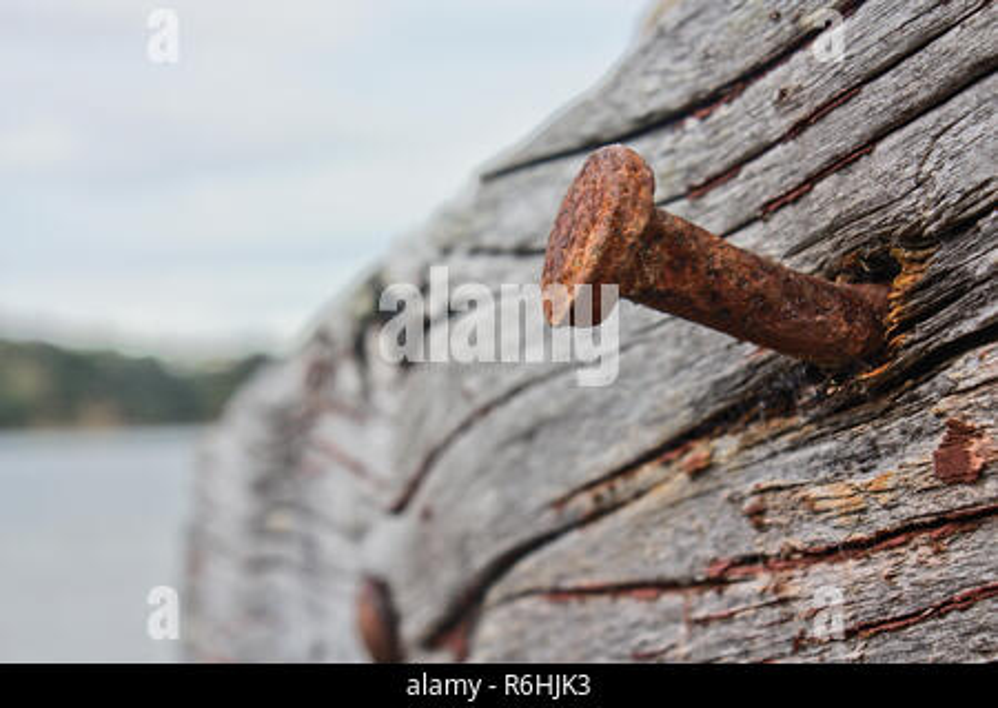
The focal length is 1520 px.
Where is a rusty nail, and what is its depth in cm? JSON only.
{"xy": [697, 269], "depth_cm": 17.6}
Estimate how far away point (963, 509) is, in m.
0.180
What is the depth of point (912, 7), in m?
0.186
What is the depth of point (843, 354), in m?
0.189
